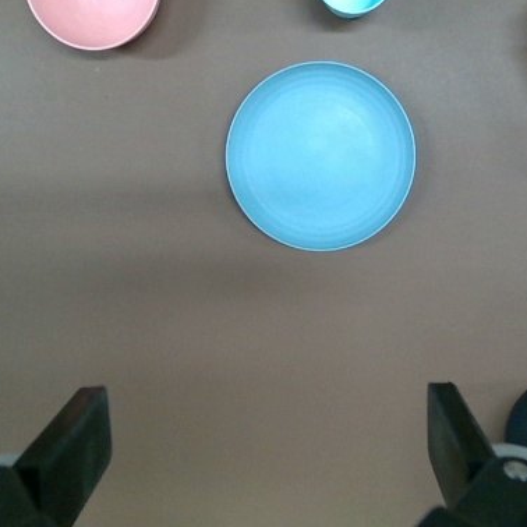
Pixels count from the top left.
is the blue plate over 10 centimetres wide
Yes

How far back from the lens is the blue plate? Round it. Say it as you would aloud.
Fifty-nine centimetres

